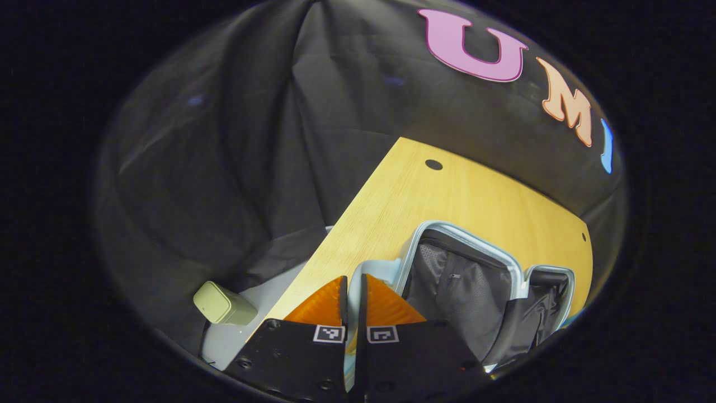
pixel 346,213 vs pixel 404,314 nearer ... pixel 404,314
depth reading for the wooden tabletop at 447,196 ... 38.3 cm
the suitcase at 476,279 depth (from camera) ... 20.6 cm
deeper of pixel 338,203 and pixel 267,211 ... pixel 338,203
depth separation pixel 484,271 to pixel 229,145 ... 16.7 cm
est. distance the wooden tabletop at 447,196 to pixel 484,271 ... 22.3 cm
pixel 442,178 z-depth ... 42.9 cm
